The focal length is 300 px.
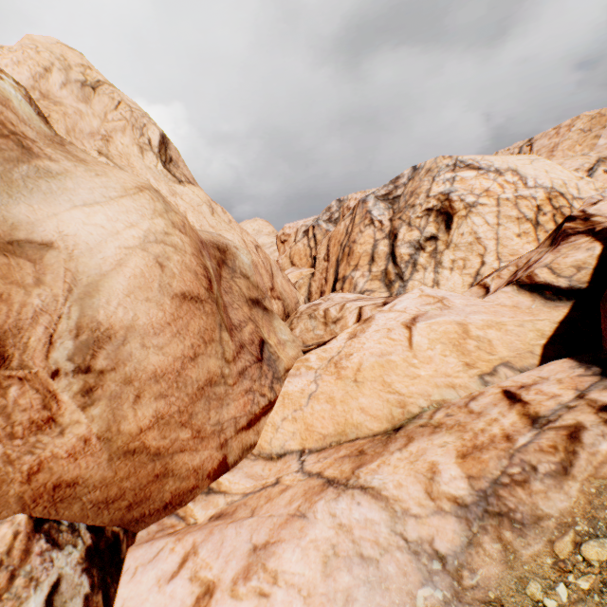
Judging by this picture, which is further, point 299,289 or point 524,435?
point 299,289

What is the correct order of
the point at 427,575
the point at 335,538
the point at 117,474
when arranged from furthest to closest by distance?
the point at 117,474, the point at 335,538, the point at 427,575

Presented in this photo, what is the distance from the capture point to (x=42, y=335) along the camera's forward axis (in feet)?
15.5

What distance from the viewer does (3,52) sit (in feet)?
39.9

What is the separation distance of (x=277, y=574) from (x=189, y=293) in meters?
5.16

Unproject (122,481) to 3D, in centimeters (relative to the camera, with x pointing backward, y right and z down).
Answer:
(-549, -327, 322)

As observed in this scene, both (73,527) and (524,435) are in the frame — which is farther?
(73,527)

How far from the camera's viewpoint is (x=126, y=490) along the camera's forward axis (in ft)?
18.4

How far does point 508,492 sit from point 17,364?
723 centimetres

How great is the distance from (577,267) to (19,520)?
12804mm

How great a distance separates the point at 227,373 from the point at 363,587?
451 centimetres

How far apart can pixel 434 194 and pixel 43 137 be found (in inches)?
807

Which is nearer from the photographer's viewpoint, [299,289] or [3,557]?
[3,557]

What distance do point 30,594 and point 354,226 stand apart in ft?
83.5

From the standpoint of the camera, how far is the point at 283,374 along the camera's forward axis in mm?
9273

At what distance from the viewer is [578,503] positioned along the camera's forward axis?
3.89 m

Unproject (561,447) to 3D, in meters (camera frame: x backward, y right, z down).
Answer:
(-4.15, 3.54, 1.97)

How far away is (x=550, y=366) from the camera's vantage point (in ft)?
19.7

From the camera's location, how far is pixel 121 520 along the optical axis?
5730mm

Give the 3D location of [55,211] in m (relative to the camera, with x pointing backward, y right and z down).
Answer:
(-5.63, -4.60, -1.70)

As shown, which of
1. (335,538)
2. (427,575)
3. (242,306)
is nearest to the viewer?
(427,575)

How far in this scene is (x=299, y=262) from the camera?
138 ft

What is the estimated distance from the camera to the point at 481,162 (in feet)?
65.4
